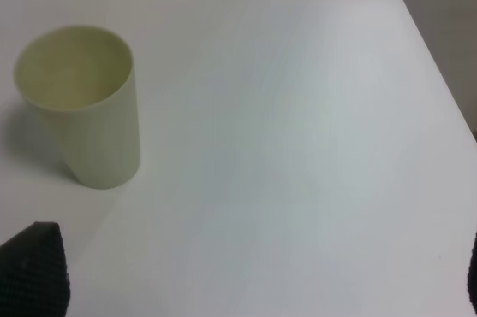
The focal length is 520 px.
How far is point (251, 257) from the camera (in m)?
0.366
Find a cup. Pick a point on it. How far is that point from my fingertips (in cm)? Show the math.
Where the fingertips would meet: at (269, 266), depth ≈ 12.0 cm
Cup: at (73, 75), depth ≈ 35.3 cm
Forward = object depth - fingertip depth = 35.3 - 12.0 = 23.3 cm
Right of the fingertips ≈ -12.7 cm
Down from the fingertips ≈ -7.1 cm
Total distance = √(forward² + right² + down²) = √(23.3² + (-12.7)² + (-7.1)²) = 27.5 cm
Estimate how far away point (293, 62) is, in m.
0.491
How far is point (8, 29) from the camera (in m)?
0.482
